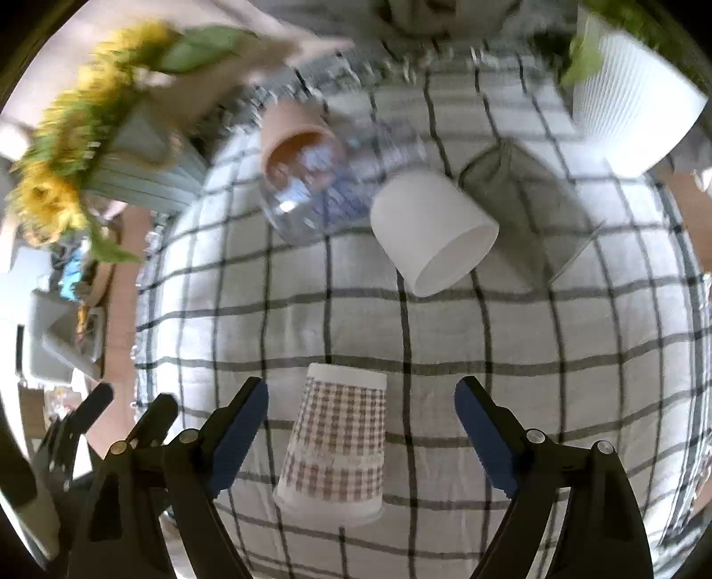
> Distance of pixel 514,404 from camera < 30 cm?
Yep
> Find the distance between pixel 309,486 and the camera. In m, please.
Roughly 0.126 m
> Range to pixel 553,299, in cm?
Roughly 16.6 cm
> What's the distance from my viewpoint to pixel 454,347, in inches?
Roughly 7.2 in
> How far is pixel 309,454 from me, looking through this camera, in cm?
Roughly 13.5 cm
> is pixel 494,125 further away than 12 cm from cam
Yep
